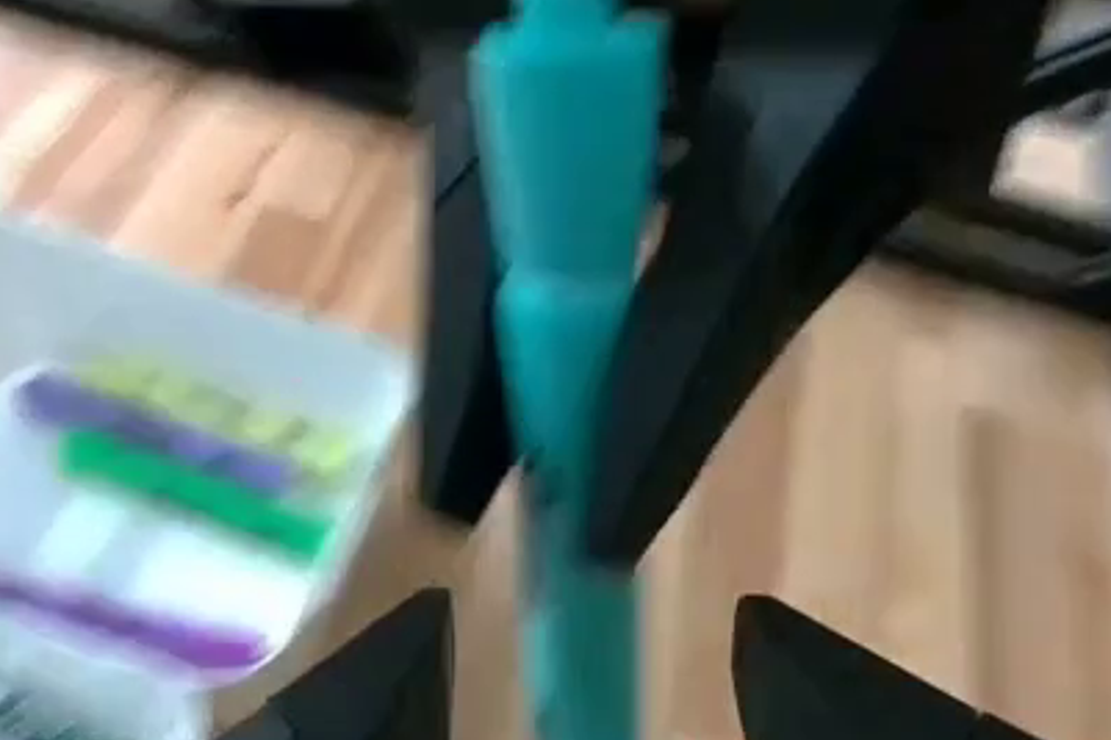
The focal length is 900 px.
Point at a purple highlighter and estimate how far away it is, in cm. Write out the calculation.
Location: (59, 397)
Endpoints: (18, 388), (297, 478)
Apparent span = sqrt((297 - 18)^2 + (478 - 388)^2) = 293 px
Actual span: about 12.4 cm
Distance = focal length * actual span / apparent span = 900 * 12.4 / 293 = 38.1 cm
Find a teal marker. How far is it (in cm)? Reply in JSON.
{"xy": [569, 62], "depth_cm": 8.2}
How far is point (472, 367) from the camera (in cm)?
9.9
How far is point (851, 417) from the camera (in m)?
0.454
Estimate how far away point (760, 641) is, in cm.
9.8
